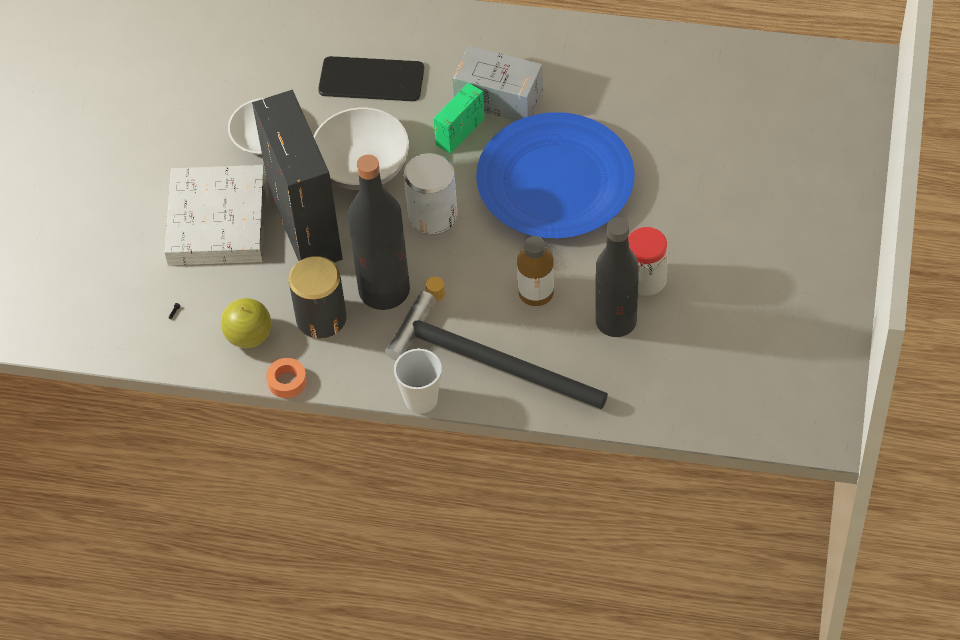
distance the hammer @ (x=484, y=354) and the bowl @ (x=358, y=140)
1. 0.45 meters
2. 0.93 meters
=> 1
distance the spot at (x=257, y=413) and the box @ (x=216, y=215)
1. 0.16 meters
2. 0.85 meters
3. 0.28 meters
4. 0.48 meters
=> 2
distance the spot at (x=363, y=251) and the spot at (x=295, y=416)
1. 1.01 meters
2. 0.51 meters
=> 1
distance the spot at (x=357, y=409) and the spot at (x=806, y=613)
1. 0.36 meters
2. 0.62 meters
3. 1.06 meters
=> 3
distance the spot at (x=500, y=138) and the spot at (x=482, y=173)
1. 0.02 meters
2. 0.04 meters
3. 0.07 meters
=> 3
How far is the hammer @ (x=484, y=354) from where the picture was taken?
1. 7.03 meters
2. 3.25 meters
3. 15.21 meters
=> 2
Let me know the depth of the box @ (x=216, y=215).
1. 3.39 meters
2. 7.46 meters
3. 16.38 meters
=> 1
